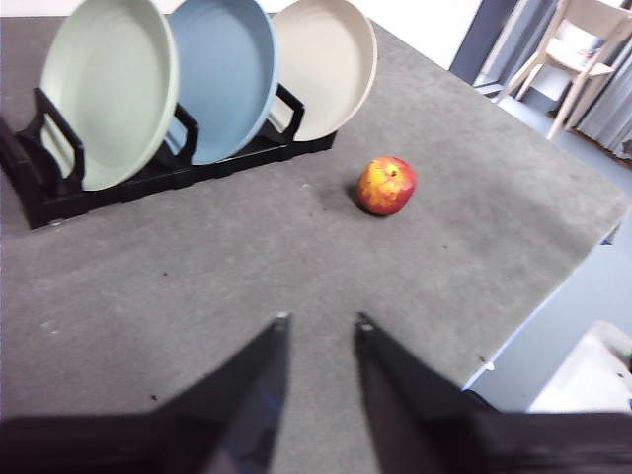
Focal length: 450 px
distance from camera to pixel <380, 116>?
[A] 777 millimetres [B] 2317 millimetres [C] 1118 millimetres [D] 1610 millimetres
A
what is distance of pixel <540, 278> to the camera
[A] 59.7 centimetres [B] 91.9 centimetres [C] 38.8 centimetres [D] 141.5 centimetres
A
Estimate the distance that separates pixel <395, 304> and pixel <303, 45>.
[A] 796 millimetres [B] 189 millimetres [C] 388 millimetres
C
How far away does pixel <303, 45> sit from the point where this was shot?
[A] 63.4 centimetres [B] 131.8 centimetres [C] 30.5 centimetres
A
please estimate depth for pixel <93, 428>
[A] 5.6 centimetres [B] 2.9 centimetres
A
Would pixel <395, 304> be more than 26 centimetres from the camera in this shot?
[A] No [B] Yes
B
